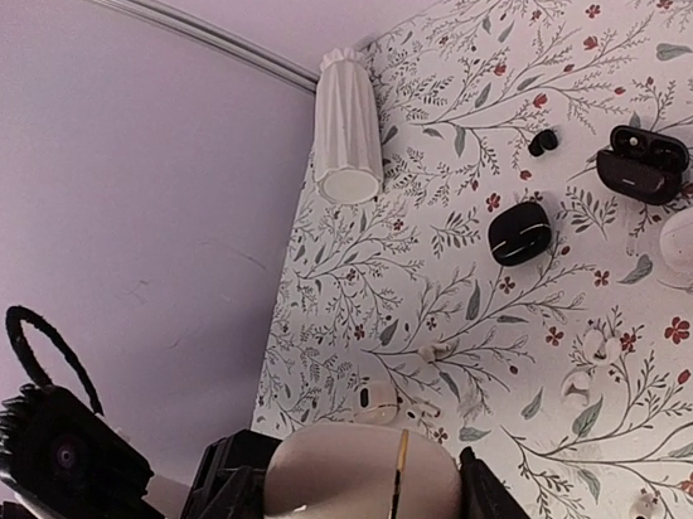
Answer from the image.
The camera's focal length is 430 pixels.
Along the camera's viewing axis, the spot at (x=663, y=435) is 19.6 cm out.
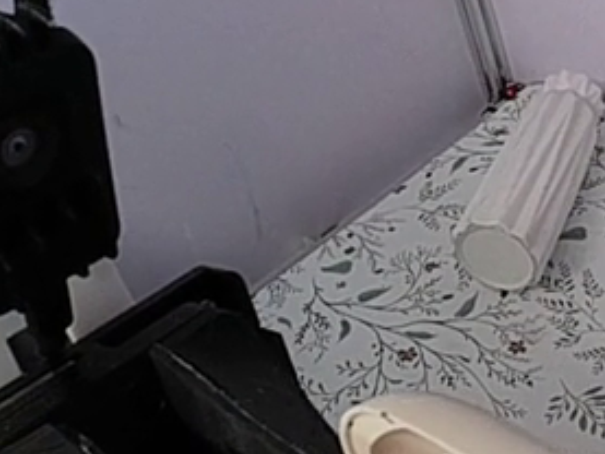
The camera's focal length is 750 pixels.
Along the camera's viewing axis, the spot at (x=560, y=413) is 49.7 cm out.
